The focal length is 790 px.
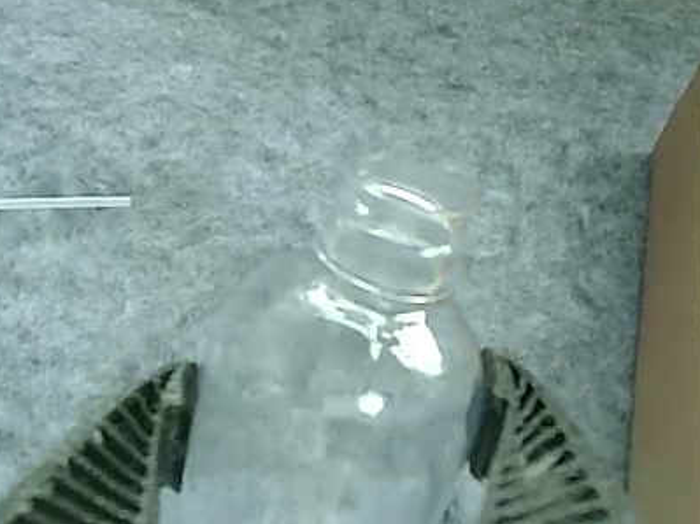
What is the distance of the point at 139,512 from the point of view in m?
0.10

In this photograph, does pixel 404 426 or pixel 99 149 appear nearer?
pixel 404 426

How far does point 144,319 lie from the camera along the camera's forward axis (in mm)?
206

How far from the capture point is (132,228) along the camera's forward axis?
22.1 centimetres

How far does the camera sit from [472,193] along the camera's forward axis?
0.24 metres

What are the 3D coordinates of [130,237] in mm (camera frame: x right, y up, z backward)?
(-61, 7, -219)

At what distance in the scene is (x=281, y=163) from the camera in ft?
0.79

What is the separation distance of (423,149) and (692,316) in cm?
9.7

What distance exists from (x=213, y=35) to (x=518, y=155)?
11.1 centimetres

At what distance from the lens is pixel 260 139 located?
245 mm

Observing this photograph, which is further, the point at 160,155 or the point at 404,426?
the point at 160,155

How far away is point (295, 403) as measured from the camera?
0.412ft

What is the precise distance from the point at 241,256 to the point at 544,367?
0.09 meters

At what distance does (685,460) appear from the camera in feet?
0.56

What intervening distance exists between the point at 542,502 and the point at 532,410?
0.068 feet

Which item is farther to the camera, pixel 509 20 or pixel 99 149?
pixel 509 20

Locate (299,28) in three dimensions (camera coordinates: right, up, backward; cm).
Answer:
(-1.8, 8.2, -27.5)
